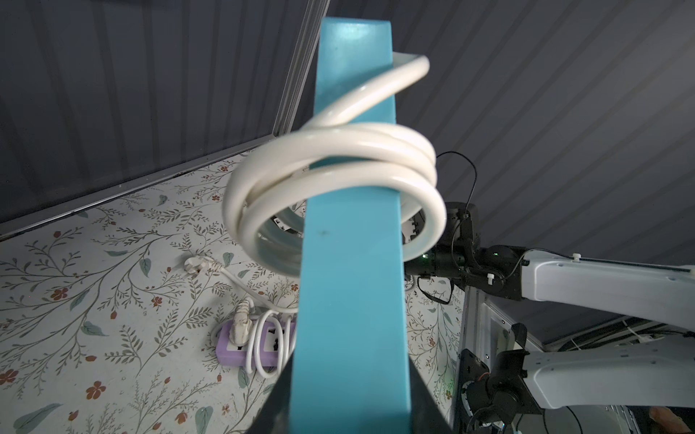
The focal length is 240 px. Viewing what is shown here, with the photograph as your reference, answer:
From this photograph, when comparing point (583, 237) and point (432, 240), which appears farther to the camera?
point (583, 237)

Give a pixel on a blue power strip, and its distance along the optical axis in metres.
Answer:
(350, 271), 0.073 metres

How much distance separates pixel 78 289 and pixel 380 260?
1.518 feet

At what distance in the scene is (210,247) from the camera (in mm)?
450

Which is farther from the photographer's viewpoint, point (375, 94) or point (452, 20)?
point (452, 20)

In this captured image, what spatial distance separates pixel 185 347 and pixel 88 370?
97mm

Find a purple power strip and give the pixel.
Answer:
(241, 349)

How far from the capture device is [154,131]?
18.00 inches

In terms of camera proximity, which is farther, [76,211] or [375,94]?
[76,211]

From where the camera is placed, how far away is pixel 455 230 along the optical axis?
40.4 centimetres

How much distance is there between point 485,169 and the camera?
1.887 feet

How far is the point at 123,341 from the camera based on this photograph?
32.0 centimetres

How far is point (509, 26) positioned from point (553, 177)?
299mm

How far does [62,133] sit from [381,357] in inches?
20.64

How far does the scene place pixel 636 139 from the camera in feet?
1.454

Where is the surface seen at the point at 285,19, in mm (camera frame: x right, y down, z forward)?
(-139, -415, 547)

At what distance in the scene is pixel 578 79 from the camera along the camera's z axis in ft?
1.460

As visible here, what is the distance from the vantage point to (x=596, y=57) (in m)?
0.424

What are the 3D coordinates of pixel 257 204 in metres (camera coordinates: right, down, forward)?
(-0.029, -0.004, 0.078)
